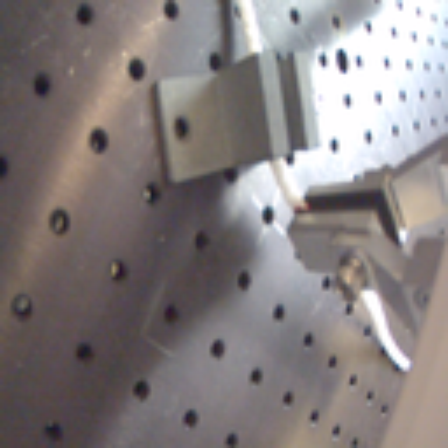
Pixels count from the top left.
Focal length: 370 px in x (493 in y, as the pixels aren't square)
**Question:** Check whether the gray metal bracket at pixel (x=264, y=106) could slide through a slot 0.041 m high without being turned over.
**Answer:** Yep

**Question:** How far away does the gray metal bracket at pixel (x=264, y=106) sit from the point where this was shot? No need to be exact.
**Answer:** 0.12 m

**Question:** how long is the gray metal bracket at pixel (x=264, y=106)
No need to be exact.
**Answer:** 0.06 m

